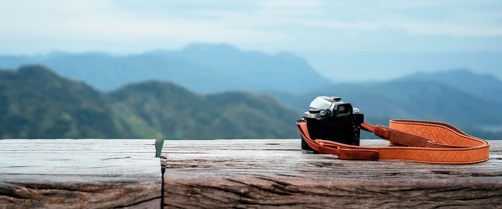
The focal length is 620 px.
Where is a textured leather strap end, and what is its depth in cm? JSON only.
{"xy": [357, 154], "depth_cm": 102.5}
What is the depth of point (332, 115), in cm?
105.9
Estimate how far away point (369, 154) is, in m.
1.025
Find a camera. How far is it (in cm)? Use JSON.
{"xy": [332, 122], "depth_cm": 107.3}
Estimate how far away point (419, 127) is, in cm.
119.2
